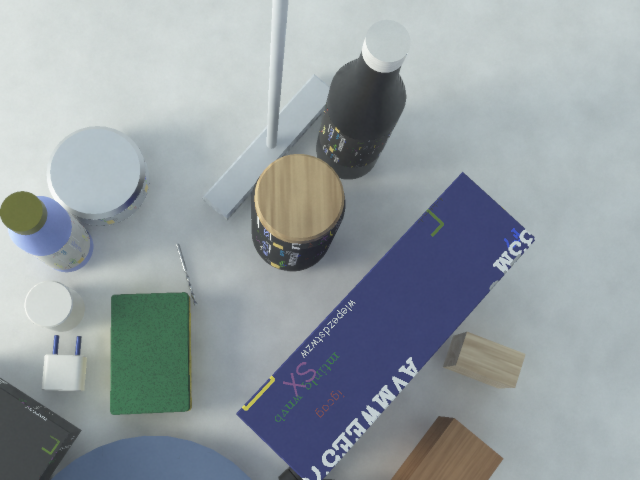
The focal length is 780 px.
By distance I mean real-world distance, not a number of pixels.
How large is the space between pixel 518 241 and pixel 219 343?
337mm

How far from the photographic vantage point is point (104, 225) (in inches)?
27.48

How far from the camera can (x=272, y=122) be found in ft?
2.127

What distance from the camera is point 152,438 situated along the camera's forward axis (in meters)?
0.652

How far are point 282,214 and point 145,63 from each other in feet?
0.842

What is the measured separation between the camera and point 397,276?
428 millimetres

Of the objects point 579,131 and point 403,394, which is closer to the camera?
point 403,394

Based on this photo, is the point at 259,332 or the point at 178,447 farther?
the point at 259,332

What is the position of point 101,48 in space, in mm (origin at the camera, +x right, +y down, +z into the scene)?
(-207, -181, 736)

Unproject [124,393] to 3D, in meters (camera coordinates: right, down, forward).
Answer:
(-0.164, 0.129, 0.652)

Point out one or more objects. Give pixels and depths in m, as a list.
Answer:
- can (98, 175): 0.676 m
- bottle (365, 102): 0.569 m

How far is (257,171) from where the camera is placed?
71.2cm

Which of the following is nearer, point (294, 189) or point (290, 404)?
point (290, 404)

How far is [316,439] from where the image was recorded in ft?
1.337

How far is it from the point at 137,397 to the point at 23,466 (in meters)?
0.102

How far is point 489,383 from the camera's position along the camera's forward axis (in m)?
0.692

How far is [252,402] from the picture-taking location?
0.409m

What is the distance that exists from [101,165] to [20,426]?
227 mm
